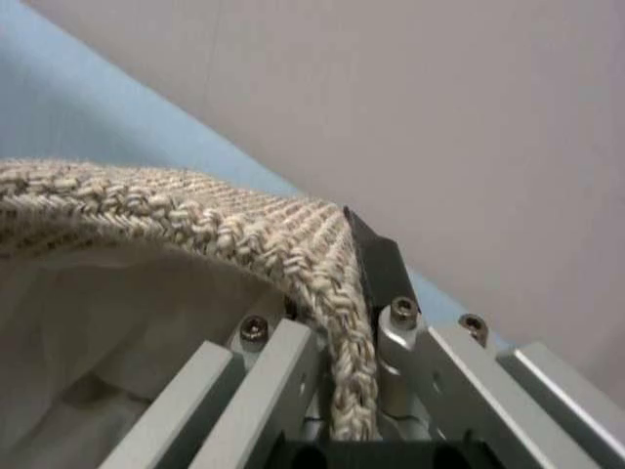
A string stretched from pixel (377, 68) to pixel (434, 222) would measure 18.7 cm.
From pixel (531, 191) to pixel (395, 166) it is 18.0 cm.
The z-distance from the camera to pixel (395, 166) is 47.1 cm.
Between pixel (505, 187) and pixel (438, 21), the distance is 18.7 cm.
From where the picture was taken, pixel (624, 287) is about 41.2 cm away.
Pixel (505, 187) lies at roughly 42.7 cm from the camera.
